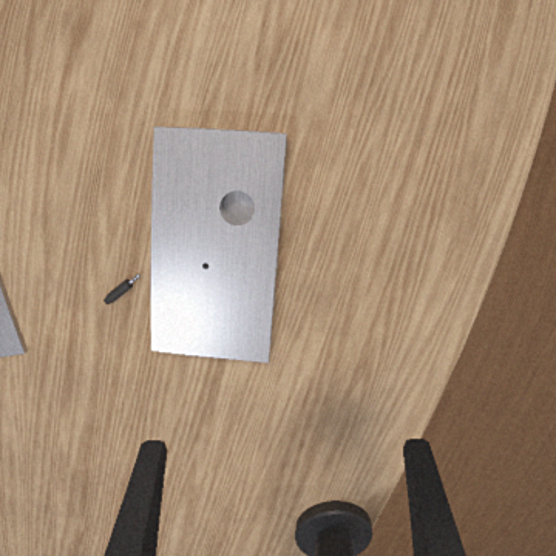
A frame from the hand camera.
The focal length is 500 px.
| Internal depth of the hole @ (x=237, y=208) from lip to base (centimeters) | 2.4 centimeters |
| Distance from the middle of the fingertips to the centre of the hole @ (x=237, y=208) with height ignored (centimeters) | 5.1 centimeters |
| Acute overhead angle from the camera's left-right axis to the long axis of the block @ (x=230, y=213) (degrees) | 86° |
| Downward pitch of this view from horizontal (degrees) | 72° |
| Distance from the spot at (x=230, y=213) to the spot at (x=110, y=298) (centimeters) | 14.1 centimeters |
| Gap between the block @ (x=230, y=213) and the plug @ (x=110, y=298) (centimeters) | 1.6 centimeters |
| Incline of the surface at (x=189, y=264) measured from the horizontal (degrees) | 0° |
